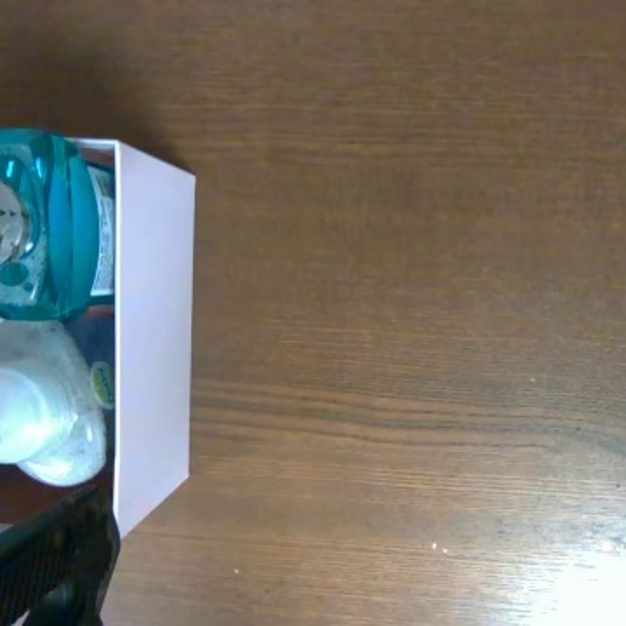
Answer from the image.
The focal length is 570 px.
Q: which direction should the robot hand go, and how much, to face the teal mouthwash bottle straight on
A: left: 13.5 centimeters, then up: 1.8 centimeters
Q: After a 5.5 centimeters push forward along its pointing axis, is the end effector still shy of the teal mouthwash bottle? True or false?
A: true
